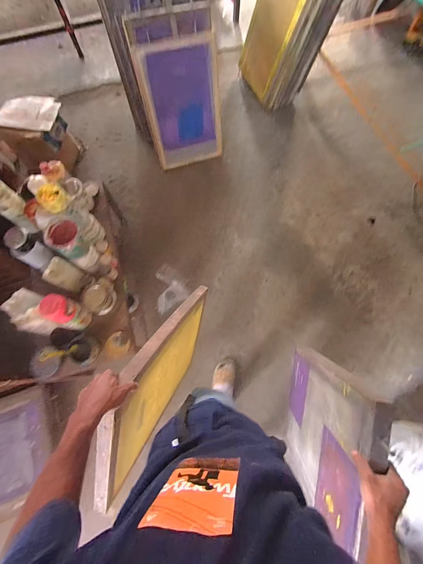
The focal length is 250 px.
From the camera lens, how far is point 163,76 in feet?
4.656

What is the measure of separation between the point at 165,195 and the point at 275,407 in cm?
154.4

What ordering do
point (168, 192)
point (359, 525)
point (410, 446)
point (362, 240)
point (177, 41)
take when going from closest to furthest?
point (359, 525) < point (410, 446) < point (177, 41) < point (362, 240) < point (168, 192)

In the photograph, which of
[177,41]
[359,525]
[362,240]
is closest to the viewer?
[359,525]

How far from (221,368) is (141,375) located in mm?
791

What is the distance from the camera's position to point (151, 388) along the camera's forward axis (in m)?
0.724

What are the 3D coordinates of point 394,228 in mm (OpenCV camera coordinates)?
(1239, -365, 1680)

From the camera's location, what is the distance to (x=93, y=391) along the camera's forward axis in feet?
1.590

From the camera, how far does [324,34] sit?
1.622 m

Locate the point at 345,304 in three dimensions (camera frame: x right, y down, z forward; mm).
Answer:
(814, 138, 1502)

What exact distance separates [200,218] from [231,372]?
1021 millimetres

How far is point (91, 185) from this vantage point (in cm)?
131.3

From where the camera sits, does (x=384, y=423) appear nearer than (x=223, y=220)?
Yes

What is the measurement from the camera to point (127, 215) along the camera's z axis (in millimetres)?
1745

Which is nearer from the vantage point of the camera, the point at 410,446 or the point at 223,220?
the point at 410,446

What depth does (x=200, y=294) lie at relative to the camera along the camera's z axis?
1010 mm

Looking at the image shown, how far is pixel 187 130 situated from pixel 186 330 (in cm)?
138.9

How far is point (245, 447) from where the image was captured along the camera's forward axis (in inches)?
15.10

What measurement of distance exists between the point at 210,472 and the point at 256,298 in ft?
4.032

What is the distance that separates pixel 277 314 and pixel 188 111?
1.389 metres

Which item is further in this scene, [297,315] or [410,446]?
[297,315]

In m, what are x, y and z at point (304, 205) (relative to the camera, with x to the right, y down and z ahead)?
(0.620, -0.511, 1.656)

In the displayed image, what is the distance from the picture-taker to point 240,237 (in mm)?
1586
